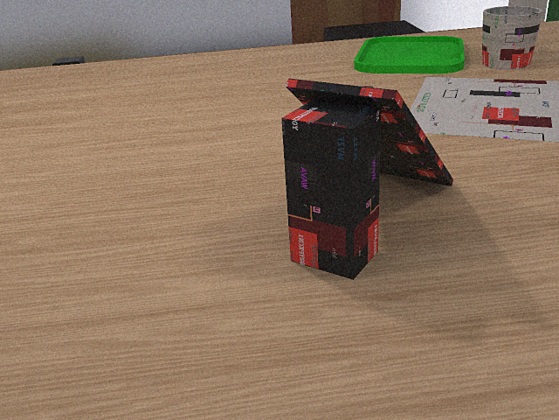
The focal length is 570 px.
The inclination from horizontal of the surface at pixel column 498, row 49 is 85°.
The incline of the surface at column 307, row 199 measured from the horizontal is 90°.
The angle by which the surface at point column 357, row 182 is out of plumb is 0°.
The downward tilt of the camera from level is 28°.
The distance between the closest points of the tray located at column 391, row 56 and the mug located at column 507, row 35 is 0.9 in.
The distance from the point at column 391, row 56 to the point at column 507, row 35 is 6.9 in.
